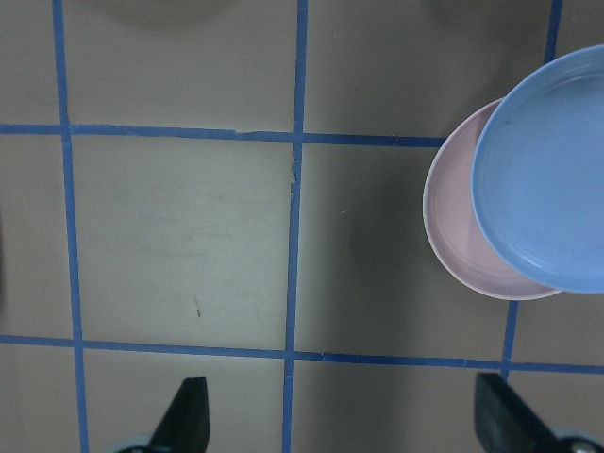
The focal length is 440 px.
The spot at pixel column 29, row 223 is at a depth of 47.5 cm.
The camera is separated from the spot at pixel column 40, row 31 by 43.8 cm.
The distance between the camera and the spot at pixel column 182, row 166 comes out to 45.8 cm.
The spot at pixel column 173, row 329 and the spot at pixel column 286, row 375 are 13.8 cm apart.
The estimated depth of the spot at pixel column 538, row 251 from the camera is 45.2 cm.
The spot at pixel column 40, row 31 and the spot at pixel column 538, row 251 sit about 55.6 cm from each other.
